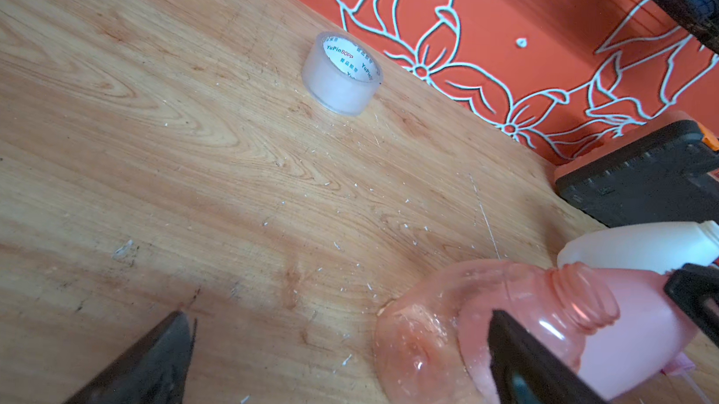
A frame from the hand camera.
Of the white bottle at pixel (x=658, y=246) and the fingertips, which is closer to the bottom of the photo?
The fingertips are closer to the bottom edge than the white bottle at pixel (x=658, y=246).

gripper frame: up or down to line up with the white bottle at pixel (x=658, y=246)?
For pointing at the white bottle at pixel (x=658, y=246), the required vertical shift in gripper coordinates is down.

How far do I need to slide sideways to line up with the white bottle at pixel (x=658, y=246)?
Roughly 33.3 cm to the right for the white bottle at pixel (x=658, y=246).

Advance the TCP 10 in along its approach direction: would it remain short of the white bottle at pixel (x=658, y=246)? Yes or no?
no

